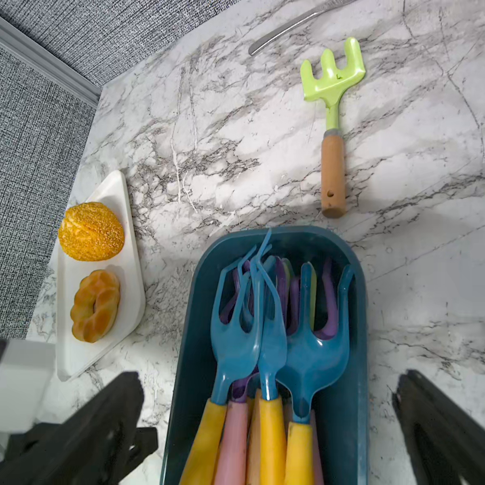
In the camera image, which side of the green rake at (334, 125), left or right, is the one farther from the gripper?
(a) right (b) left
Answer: a
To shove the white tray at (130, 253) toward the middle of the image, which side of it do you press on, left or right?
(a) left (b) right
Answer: a
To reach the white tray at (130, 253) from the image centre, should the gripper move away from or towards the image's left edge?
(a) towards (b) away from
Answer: a
